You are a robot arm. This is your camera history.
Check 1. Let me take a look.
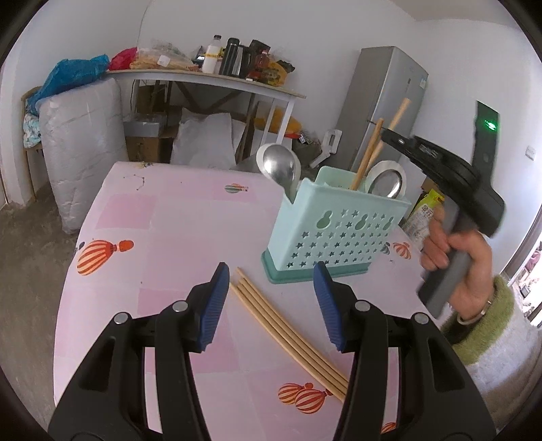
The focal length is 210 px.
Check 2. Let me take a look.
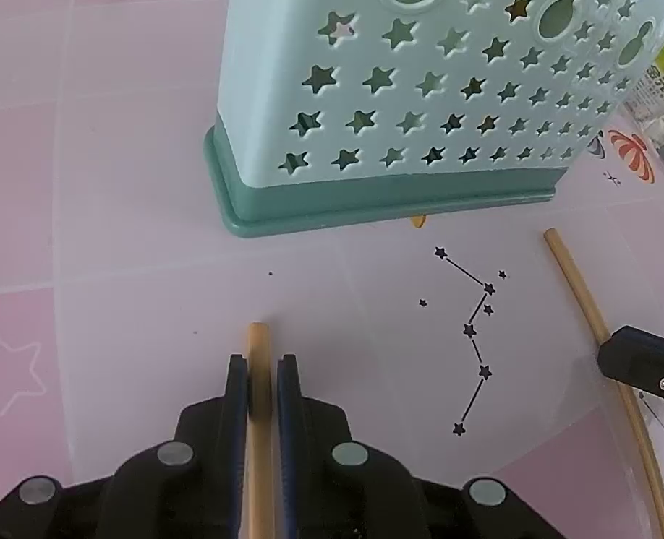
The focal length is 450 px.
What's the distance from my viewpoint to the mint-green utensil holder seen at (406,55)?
Its depth is about 0.111 m.

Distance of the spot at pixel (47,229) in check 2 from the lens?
Close to 0.132 m.

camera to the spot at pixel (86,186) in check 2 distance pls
The spot at pixel (86,186) in check 2 sits about 0.145 m away.

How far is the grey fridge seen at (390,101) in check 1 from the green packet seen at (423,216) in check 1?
Straight line: 1.153 m.

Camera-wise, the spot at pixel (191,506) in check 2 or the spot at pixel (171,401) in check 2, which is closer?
the spot at pixel (191,506) in check 2

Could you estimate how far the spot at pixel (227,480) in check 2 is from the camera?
About 0.071 m from the camera.

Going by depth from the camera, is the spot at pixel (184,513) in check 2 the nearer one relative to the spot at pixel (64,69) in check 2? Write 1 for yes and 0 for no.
1

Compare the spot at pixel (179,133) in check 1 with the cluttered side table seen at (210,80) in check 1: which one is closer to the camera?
It looks like the cluttered side table seen at (210,80) in check 1 is nearer.

